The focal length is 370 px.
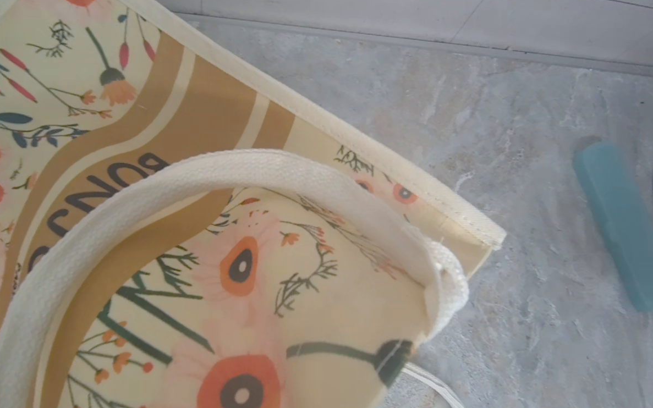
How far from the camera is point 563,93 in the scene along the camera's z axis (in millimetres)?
554

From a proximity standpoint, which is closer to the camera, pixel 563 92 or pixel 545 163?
pixel 545 163

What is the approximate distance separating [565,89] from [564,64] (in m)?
0.042

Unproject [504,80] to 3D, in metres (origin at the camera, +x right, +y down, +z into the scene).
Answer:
(0.232, -0.148, 0.522)

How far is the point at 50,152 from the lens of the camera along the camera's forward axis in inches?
11.12

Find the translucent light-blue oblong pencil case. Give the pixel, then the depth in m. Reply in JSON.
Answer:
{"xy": [623, 233], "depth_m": 0.507}

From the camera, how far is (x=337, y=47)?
44.6 centimetres

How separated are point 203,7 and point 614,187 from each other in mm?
559

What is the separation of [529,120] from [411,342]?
1.605 feet

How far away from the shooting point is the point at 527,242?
0.451 meters

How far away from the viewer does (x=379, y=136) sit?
16.90 inches

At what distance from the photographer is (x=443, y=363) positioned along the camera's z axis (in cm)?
37.2

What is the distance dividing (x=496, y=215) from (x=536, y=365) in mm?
165

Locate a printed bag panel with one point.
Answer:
[194,277]

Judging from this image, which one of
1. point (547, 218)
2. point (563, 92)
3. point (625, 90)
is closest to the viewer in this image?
point (547, 218)

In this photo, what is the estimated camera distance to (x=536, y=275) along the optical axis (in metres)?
0.441

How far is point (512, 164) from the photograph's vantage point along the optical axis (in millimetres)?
481

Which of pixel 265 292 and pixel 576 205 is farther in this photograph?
pixel 576 205

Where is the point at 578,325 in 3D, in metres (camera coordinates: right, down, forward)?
(0.299, 0.138, 0.442)
